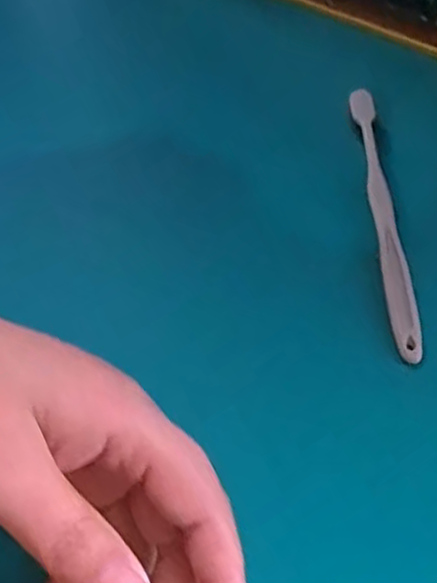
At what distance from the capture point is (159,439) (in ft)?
0.68

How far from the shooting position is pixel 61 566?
189 mm

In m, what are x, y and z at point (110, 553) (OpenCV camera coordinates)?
(-0.030, 0.072, 0.194)

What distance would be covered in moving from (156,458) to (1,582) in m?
0.10

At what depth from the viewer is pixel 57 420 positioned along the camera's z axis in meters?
0.20

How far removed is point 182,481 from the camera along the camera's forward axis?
0.21 m

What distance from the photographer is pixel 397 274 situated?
32.6cm

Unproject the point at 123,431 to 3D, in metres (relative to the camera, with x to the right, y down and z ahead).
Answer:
(-0.027, 0.040, 0.202)

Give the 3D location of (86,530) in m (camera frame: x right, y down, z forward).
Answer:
(-0.036, 0.065, 0.193)

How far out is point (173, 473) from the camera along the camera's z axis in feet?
0.68

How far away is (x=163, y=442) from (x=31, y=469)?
39 millimetres

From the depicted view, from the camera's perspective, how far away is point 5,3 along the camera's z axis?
666 mm

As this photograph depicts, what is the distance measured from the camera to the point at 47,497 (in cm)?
18.8

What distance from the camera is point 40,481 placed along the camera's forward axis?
0.19 m
